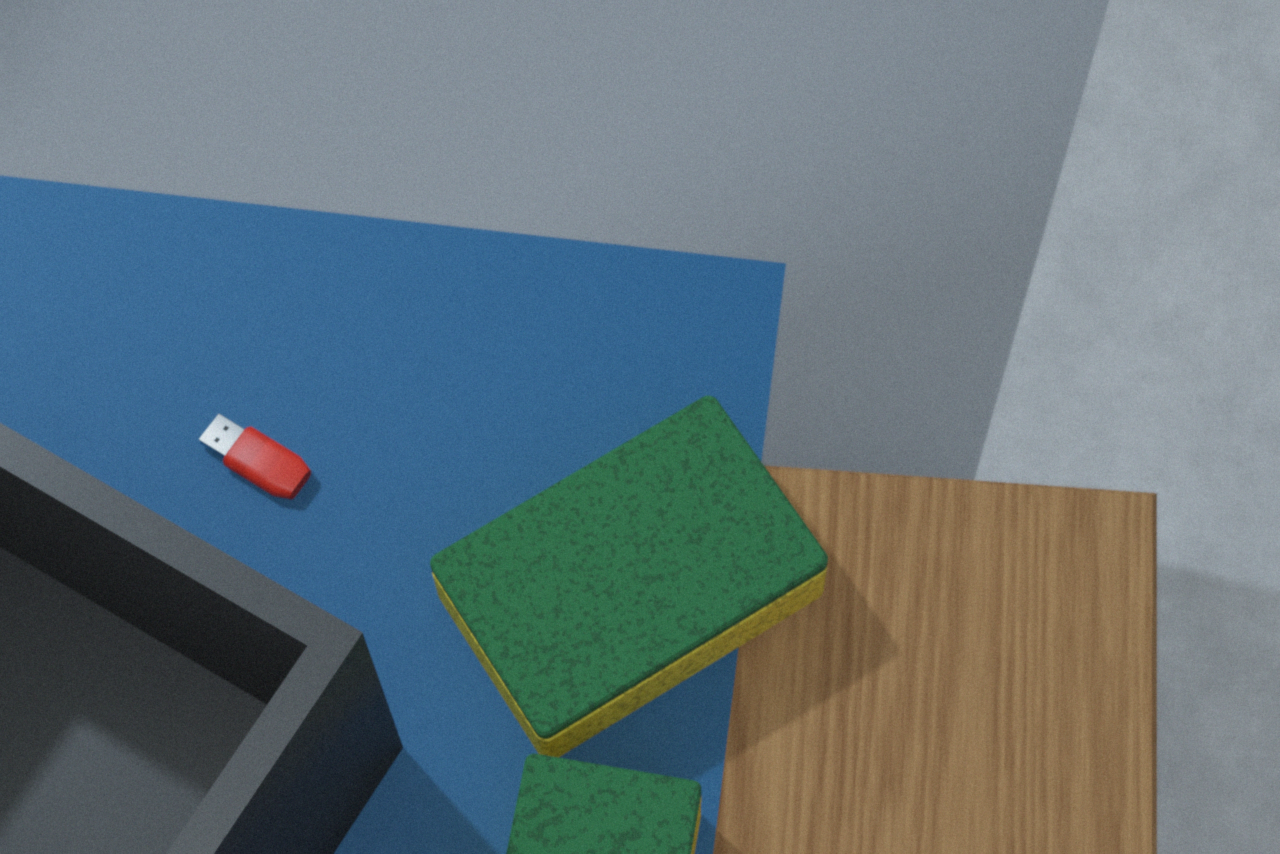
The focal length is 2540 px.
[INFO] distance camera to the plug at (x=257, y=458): 89.0 cm
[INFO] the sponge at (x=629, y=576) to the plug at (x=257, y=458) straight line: 14.4 cm
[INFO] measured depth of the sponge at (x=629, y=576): 84.4 cm
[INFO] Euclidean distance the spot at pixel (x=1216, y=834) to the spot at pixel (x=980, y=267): 52.6 cm
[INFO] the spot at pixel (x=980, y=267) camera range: 145.5 cm
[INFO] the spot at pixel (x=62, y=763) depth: 85.2 cm
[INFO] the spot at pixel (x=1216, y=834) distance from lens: 176.2 cm
